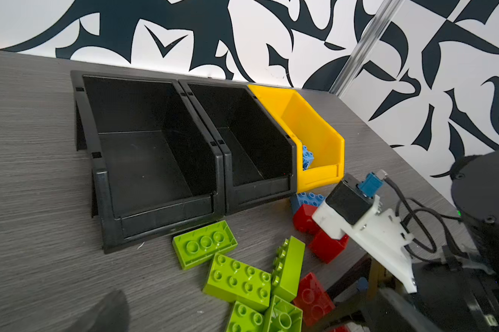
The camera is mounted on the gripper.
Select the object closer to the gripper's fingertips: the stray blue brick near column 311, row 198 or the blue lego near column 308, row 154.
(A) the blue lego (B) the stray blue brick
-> (B) the stray blue brick
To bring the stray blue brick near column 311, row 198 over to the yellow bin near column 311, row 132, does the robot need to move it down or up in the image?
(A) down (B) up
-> (B) up
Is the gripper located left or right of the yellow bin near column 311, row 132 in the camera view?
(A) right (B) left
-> (B) left
